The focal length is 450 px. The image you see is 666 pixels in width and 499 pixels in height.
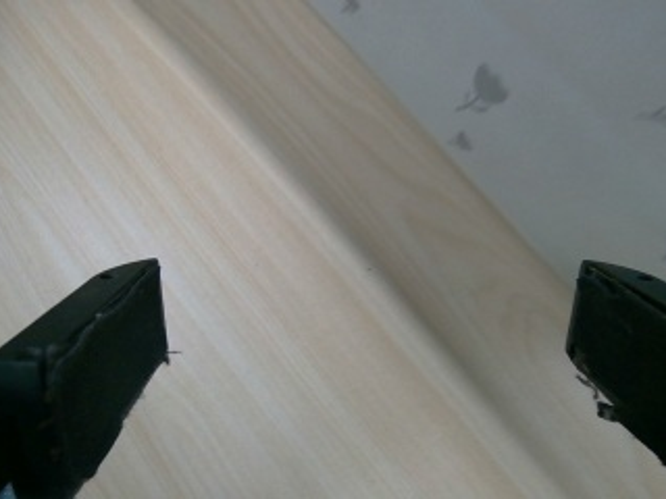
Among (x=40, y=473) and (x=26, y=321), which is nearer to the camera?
(x=40, y=473)

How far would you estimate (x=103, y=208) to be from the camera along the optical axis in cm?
26.9

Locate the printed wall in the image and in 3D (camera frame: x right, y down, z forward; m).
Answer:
[617,125], at (0.094, -0.041, 0.151)

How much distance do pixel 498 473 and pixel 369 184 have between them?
0.571 ft

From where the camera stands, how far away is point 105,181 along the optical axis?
0.893 ft

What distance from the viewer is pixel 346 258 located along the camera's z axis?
26.2 centimetres

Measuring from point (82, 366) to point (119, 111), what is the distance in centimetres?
25.9

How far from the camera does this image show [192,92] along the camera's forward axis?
0.927 ft

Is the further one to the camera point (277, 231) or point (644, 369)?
point (277, 231)

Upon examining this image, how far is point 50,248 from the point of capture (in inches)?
10.43

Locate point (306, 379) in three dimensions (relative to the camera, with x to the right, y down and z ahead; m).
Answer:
(-0.014, 0.072, 0.250)

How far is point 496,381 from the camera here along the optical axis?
249 mm

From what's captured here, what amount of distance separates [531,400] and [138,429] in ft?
0.71

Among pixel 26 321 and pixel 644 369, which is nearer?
pixel 644 369

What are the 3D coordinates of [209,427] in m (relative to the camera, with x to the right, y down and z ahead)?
(-0.068, 0.097, 0.246)

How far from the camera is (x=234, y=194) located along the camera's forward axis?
0.27 metres

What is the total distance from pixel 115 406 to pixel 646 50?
15.6 cm

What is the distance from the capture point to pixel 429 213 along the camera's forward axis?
266mm
